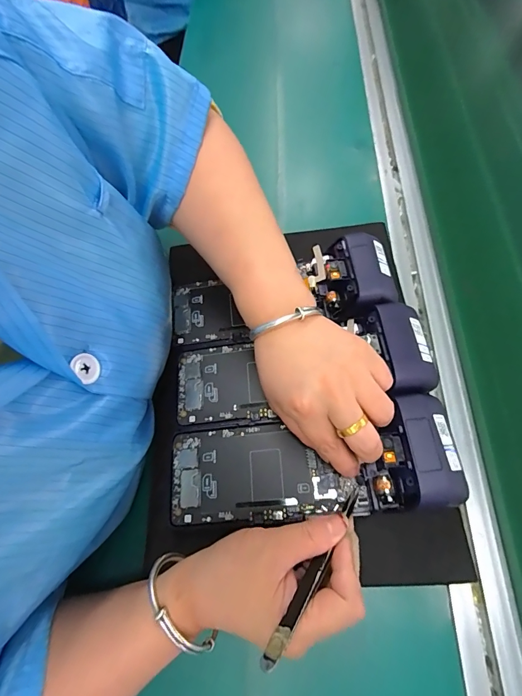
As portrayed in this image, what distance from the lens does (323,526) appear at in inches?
9.49

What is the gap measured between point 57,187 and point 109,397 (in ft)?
0.434

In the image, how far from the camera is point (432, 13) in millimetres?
651

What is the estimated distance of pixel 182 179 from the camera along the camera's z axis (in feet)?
0.941

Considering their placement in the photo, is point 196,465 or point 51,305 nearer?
point 51,305

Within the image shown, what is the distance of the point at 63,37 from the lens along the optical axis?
220 millimetres

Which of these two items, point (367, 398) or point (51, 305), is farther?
point (367, 398)

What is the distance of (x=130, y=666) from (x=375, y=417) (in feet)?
0.716

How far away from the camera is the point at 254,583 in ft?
0.734

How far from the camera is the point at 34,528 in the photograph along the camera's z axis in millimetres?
199

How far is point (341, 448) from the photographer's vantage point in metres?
0.265

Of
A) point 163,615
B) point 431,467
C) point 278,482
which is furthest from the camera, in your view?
point 278,482

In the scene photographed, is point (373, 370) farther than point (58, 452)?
Yes

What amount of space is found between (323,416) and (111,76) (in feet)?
0.858

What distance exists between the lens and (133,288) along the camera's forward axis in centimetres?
27.1

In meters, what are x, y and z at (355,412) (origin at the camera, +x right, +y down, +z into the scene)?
(0.063, 0.043, 0.245)

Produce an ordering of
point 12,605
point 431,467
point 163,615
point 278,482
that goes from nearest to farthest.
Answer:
point 12,605 → point 163,615 → point 431,467 → point 278,482

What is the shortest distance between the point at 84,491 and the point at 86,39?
0.277 metres

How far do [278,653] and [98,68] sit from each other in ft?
1.164

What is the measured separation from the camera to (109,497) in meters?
0.249

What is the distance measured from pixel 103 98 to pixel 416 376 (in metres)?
0.295

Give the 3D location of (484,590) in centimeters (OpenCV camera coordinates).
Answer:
(16.7, 18.1, 27.5)

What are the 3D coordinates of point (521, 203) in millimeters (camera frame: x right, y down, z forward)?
(300, -167, 426)
